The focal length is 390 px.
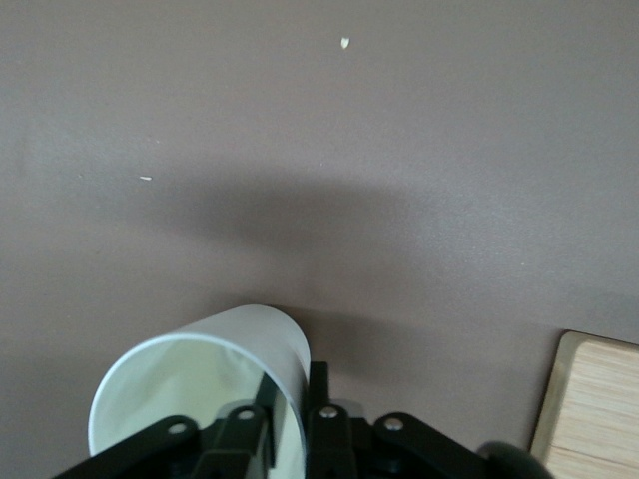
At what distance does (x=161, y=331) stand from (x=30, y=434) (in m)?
0.103

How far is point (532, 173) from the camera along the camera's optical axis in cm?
18.6

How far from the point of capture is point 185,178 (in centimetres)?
20.6

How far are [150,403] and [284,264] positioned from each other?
87mm

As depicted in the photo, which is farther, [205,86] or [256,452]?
[205,86]

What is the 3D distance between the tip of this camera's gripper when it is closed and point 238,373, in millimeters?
55

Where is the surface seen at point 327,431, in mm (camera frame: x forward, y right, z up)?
(107, 2, -53)

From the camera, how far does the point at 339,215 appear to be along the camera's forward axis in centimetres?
19.8

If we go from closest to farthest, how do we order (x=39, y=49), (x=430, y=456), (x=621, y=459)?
(x=430, y=456)
(x=621, y=459)
(x=39, y=49)

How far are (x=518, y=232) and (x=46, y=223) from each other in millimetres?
253

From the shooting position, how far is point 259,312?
0.186m

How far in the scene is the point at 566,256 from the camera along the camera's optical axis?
0.187 m

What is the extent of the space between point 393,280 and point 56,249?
0.616 feet

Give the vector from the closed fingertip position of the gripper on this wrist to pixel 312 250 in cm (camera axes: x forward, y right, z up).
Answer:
(3.6, 0.6, 5.5)

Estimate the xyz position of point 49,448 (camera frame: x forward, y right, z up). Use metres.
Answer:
(0.222, -0.158, -0.121)

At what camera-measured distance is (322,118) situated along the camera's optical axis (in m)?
0.196

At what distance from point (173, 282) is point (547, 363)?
0.648 ft

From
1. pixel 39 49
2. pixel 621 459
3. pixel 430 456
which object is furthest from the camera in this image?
pixel 39 49

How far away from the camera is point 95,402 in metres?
0.135

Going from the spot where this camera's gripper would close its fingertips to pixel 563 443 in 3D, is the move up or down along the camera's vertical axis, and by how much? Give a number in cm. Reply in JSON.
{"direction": "down", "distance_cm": 3.5}

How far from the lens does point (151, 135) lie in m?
0.206

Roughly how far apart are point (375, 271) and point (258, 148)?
0.289 feet

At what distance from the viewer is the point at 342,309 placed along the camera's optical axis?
0.656ft

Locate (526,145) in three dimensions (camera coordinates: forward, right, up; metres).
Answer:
(0.186, 0.099, 0.047)

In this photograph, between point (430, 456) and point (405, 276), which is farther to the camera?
point (405, 276)

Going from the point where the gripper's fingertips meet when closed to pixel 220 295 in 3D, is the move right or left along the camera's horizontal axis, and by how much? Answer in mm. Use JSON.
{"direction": "left", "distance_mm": 44}

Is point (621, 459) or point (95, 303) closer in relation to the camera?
point (621, 459)
